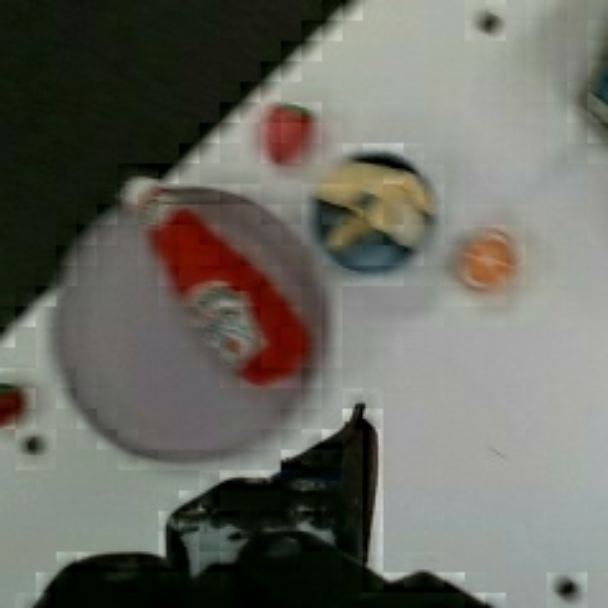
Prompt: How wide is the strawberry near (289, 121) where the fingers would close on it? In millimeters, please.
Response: Looks like 39 mm.

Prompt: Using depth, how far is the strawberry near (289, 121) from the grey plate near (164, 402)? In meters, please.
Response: Estimated: 0.257 m.

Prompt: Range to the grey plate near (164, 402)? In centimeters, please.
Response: The grey plate near (164, 402) sits about 66.7 cm away.

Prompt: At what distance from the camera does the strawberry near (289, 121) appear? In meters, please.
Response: About 0.636 m.

